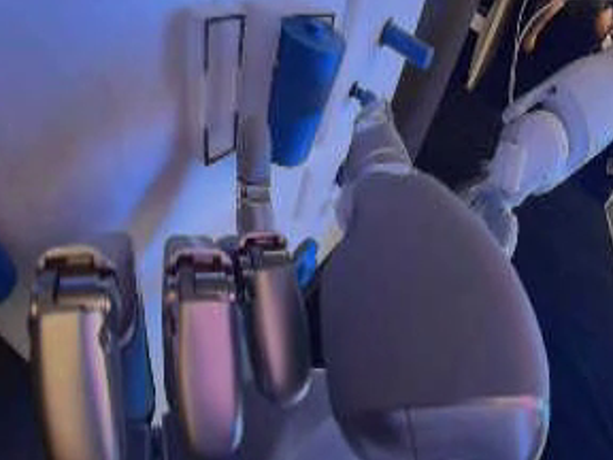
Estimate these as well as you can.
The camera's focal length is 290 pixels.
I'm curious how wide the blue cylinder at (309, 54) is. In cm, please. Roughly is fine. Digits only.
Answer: 3
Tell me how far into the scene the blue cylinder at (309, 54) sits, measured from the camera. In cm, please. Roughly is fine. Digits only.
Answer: 12
